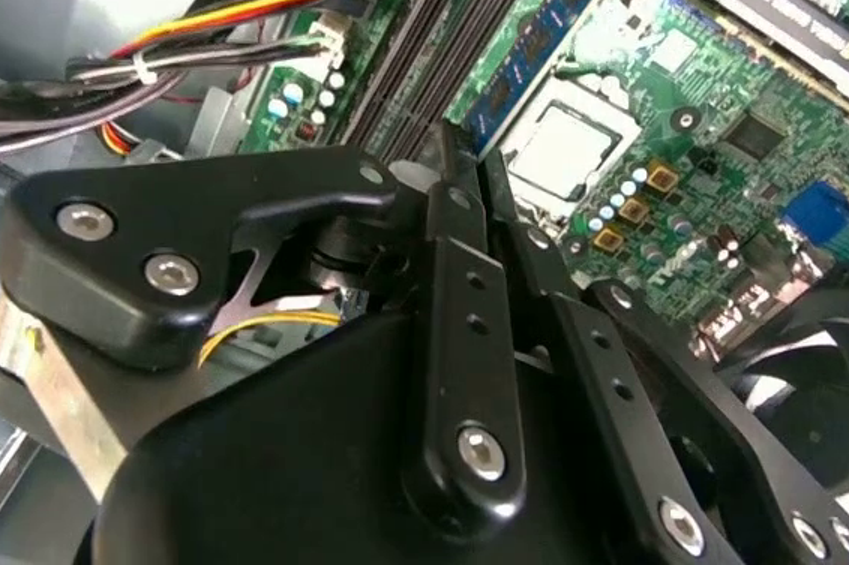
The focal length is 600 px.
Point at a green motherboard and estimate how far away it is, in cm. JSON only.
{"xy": [734, 116], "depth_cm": 24.1}
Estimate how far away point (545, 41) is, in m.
0.157
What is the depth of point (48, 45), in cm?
25.5
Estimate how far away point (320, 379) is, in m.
0.074
